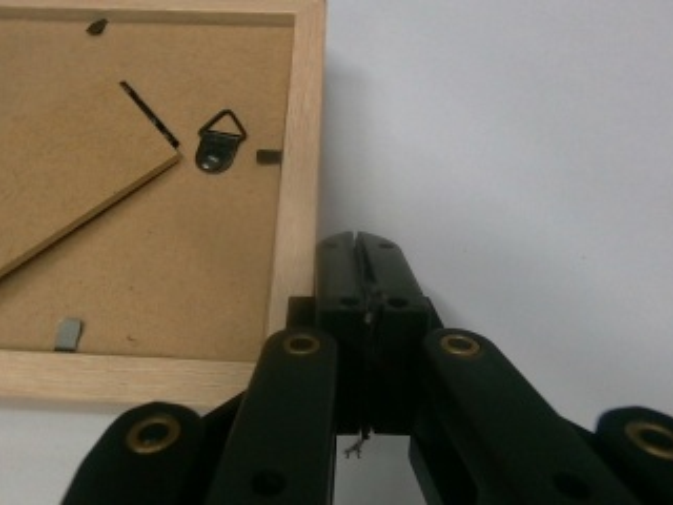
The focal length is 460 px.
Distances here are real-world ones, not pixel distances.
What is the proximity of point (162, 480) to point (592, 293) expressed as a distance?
0.403 feet

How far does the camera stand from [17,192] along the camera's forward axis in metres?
0.105

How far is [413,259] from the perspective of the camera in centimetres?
13.3

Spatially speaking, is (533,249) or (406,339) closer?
(406,339)

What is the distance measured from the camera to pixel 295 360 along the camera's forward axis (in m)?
0.066

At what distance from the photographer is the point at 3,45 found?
0.416 feet

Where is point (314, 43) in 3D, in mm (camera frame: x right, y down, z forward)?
(-6, -59, 128)

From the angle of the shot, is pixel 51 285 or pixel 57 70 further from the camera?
pixel 57 70

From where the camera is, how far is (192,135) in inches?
4.56

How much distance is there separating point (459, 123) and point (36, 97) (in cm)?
12.9

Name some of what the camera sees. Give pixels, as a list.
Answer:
- small metal hanger (221,139)

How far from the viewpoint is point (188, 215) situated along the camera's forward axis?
0.351ft

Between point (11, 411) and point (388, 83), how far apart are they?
0.151 meters

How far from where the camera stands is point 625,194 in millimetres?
147

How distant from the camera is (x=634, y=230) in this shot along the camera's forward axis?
141 millimetres

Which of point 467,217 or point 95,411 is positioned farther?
point 467,217

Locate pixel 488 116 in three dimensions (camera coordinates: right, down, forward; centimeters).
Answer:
(5.2, -4.6, 15.9)
